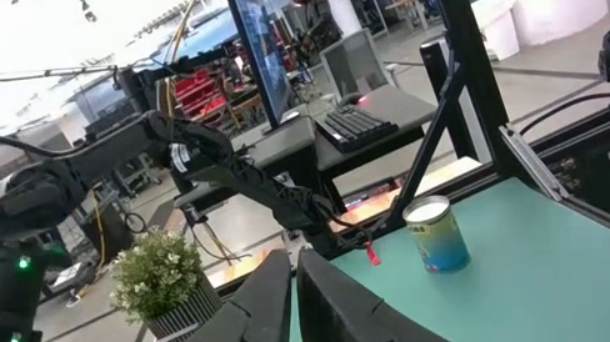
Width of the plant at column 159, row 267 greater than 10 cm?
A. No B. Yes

B

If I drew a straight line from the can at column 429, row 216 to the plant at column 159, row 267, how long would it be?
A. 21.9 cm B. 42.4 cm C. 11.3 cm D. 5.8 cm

B

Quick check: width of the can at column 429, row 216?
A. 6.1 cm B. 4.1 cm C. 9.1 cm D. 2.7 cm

A

